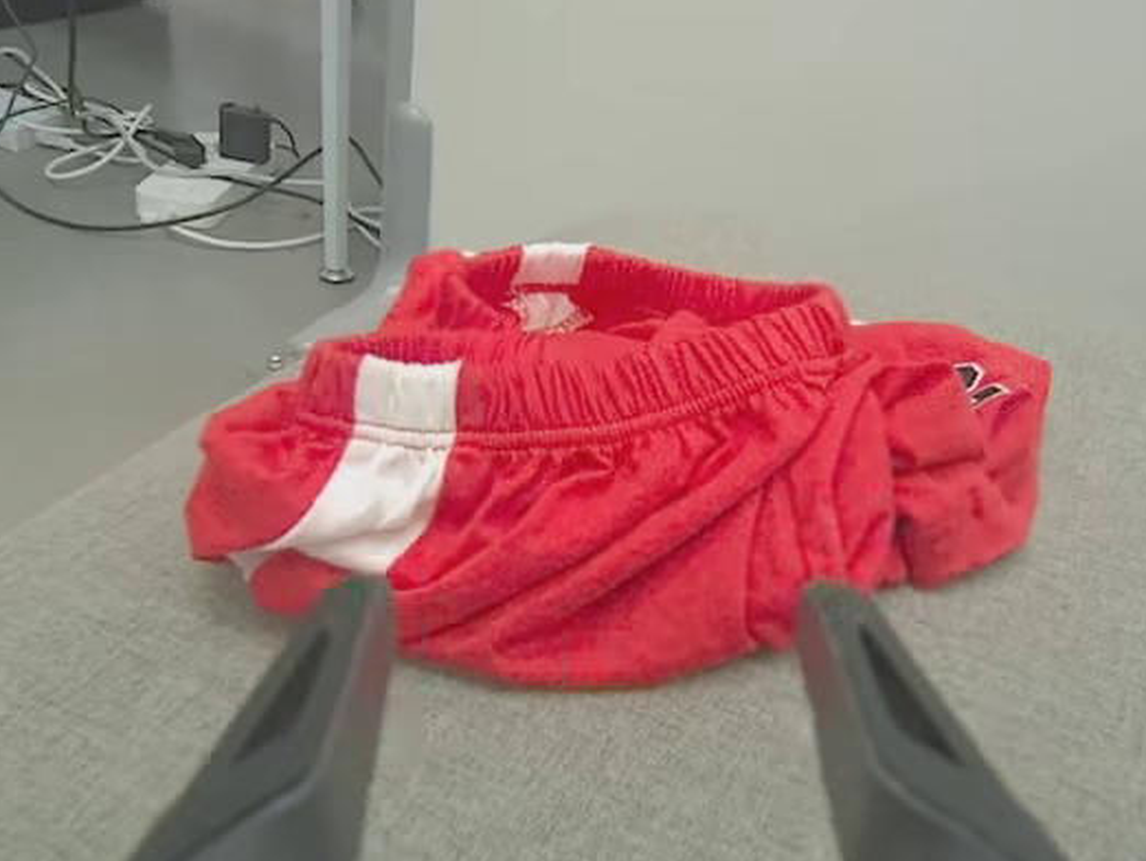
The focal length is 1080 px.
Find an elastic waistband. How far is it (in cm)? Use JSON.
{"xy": [549, 387], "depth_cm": 22.5}
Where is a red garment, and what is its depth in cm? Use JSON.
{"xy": [618, 442], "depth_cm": 22.9}
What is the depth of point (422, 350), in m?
0.229
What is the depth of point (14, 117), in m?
1.385
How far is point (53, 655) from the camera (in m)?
0.220
